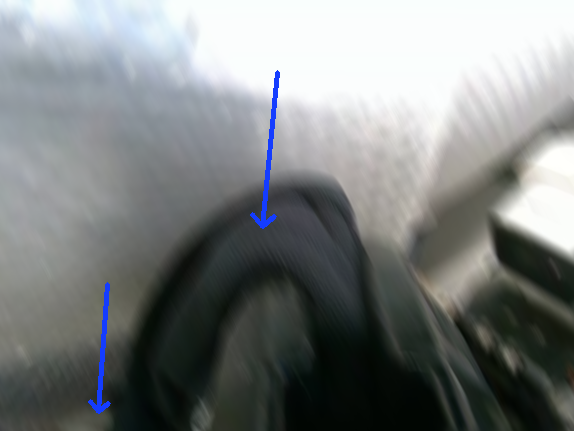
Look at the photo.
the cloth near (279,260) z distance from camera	70 millimetres
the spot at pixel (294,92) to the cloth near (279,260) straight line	61 millimetres
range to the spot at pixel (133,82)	98 millimetres
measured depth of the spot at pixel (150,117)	105 millimetres
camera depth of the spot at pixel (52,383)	179 millimetres
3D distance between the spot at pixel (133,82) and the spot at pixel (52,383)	163 millimetres
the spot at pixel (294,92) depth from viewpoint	110 millimetres
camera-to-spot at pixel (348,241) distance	87 millimetres
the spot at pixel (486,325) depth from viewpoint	131 millimetres
